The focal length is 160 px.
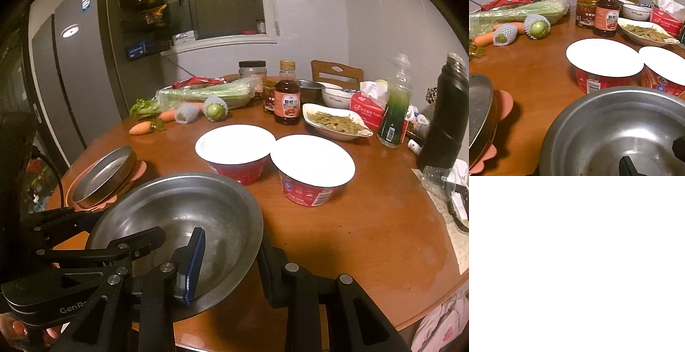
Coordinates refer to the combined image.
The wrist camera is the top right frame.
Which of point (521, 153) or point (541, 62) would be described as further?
point (541, 62)

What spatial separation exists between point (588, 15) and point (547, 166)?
428 mm

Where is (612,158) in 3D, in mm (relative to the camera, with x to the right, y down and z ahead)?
(33, 64, 138)

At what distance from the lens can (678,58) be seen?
0.257 m

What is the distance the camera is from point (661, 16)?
18.35 inches

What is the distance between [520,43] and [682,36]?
466 mm

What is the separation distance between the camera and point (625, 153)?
0.142 m

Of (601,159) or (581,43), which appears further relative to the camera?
(581,43)

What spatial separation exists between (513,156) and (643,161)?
0.453 ft

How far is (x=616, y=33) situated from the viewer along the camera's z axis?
445 millimetres

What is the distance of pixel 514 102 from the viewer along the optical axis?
22.5 cm

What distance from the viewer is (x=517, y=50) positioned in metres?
0.350

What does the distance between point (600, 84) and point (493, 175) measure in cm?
16.9

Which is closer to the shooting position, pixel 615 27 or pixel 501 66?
pixel 501 66

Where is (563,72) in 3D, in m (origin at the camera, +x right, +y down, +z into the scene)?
(-0.022, -0.027, 0.282)

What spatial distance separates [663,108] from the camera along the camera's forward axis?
0.466 ft

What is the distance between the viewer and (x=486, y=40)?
0.364 m
